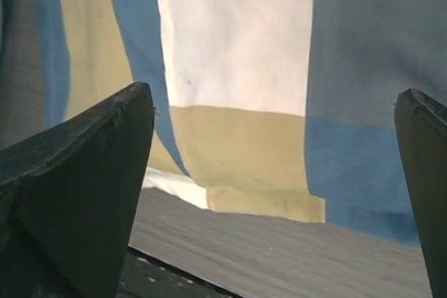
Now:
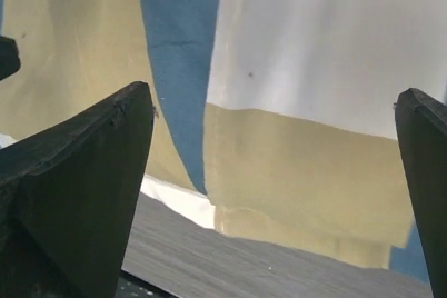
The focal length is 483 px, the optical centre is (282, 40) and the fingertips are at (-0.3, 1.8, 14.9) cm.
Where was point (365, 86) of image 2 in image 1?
[261, 79]
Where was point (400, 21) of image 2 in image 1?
[273, 32]
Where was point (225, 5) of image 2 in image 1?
[164, 39]
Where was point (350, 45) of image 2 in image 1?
[246, 53]
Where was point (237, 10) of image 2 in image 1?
[172, 41]
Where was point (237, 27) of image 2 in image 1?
[174, 52]
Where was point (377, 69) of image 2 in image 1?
[266, 66]
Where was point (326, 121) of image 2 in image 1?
[241, 107]
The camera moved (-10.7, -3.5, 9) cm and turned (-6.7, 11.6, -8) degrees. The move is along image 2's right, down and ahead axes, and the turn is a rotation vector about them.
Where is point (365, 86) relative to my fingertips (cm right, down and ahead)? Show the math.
Match in image 1: (261, 79)
Lens distortion: small
Without the rotation = (261, 79) rotated by (6.7, -11.6, 8) degrees = (160, 12)
Disparity in x = 160 − 365 = -205 px
Pixels from centre = 160 − 282 = -122 px
Depth = (focal length × move right − pixels from centre × move ahead) / disparity = (483 × (-10.7) − (-122) × 9) / (-205) = (-5168.1 − (-1098)) / (-205) = -4070.1 / (-205) = 19.9 cm
Right of the camera = (x − centre x) × depth / focal length = (365 − 282) × 19.9 / 483 = 3.4 cm
Down from the camera = (y − centre y) × depth / focal length = (86 − 40) × 19.9 / 483 = 1.9 cm
Offset = (right, down, depth) − fingertips = (3.4, 1.9, 19.9) − (-0.3, 1.8, 14.9) = (3.7, 0.1, 5.0) cm
Between the fingers? no
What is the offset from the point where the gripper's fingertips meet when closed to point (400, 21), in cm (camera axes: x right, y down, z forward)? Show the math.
Match in image 1: (273, 32)
Lens distortion: small
Without the rotation = (273, 32) rotated by (6.7, -11.6, 8) degrees = (178, -34)
Disparity in x = 178 − 400 = -222 px
Pixels from centre = 178 − 282 = -104 px
Depth = (focal length × move right − pixels from centre × move ahead) / disparity = (483 × (-10.7) − (-104) × 9) / (-222) = (-5168.1 − (-936)) / (-222) = -4232.1 / (-222) = 19.1 cm
Right of the camera = (x − centre x) × depth / focal length = (400 − 282) × 19.1 / 483 = 4.7 cm
Down from the camera = (y − centre y) × depth / focal length = (21 − 40) × 19.1 / 483 = -0.8 cm
Offset = (right, down, depth) − fingertips = (4.7, -0.8, 19.1) − (-0.3, 1.8, 14.9) = (5.0, -2.6, 4.2) cm
Between the fingers? no
